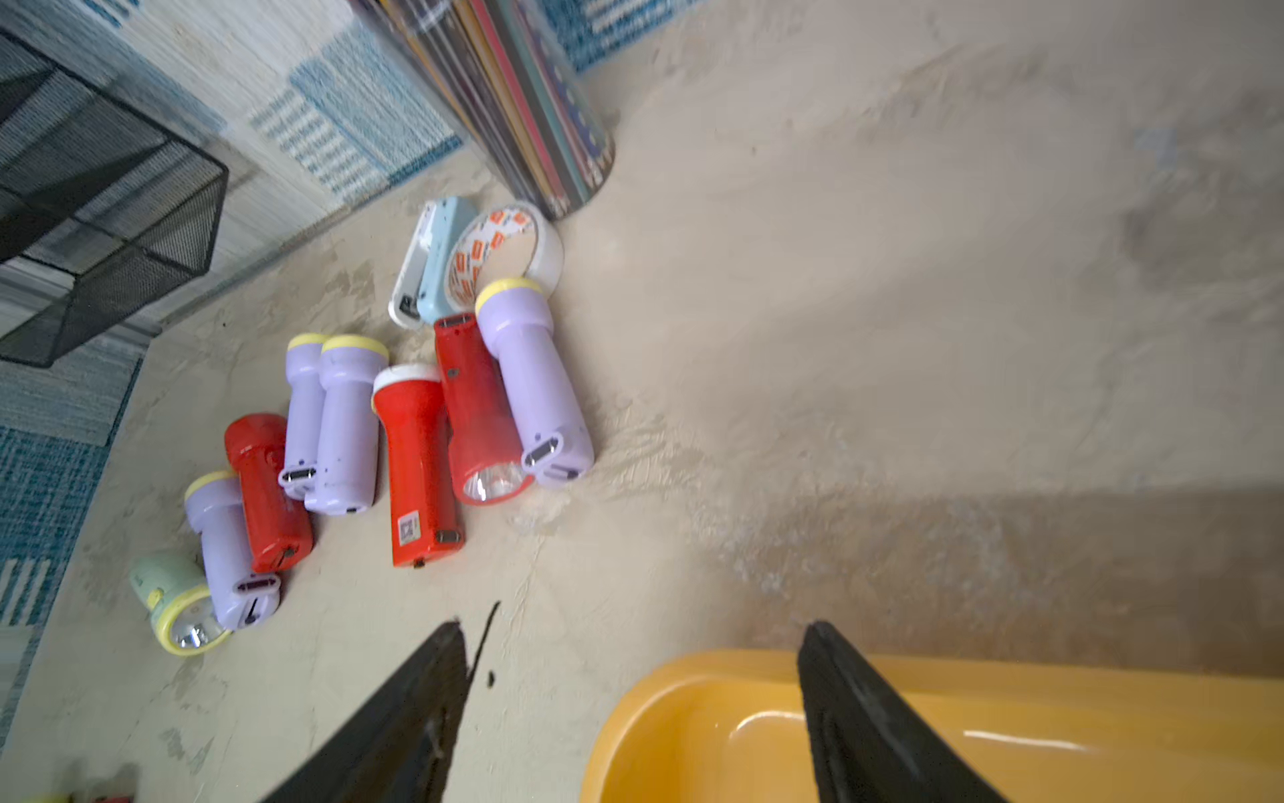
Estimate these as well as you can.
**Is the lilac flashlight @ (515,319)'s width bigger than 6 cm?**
no

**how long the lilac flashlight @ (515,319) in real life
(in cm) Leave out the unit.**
12.3

